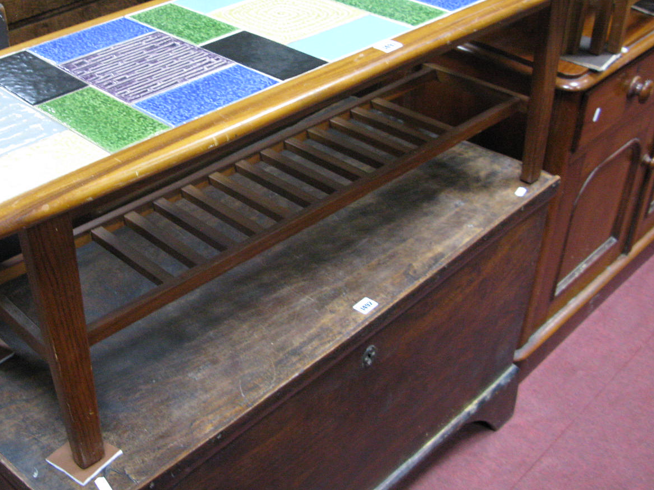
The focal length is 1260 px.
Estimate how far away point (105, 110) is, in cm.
153.6
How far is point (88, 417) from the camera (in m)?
1.570
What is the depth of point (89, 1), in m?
3.354
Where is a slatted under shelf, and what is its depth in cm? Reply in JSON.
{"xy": [260, 196], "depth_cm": 199.7}
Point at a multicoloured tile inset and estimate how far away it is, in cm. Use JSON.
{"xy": [192, 54], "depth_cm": 166.5}
